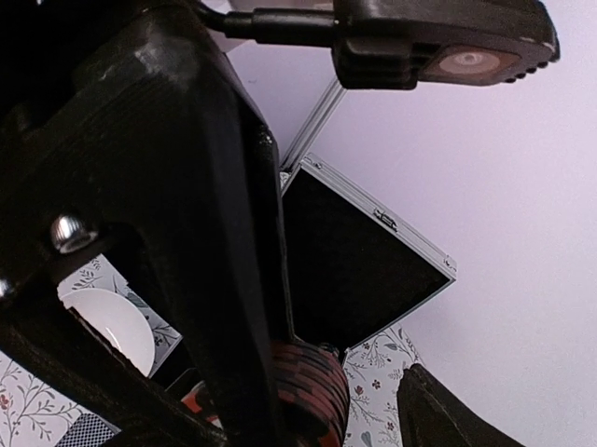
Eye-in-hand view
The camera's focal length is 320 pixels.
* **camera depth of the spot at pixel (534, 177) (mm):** 395
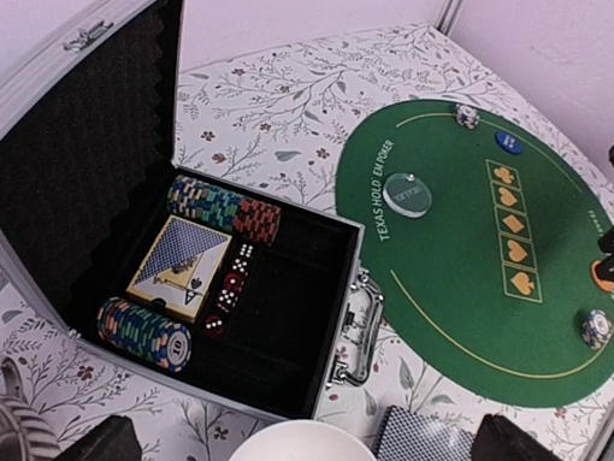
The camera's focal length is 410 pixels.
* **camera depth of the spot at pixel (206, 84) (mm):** 536
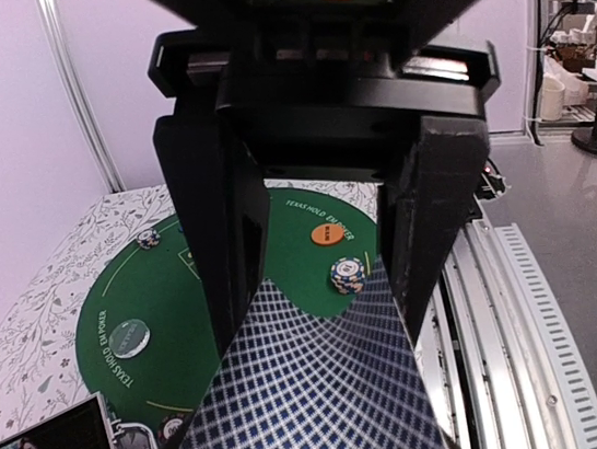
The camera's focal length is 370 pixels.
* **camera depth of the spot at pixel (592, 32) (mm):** 834
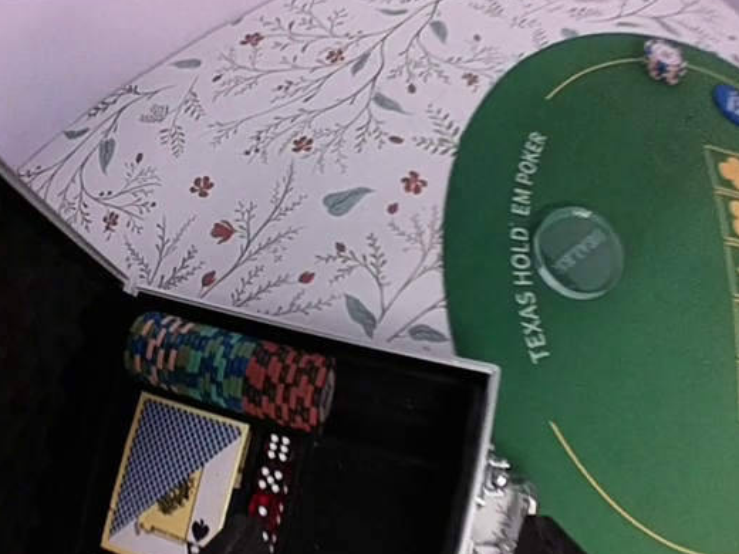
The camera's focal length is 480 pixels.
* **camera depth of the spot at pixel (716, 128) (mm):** 330
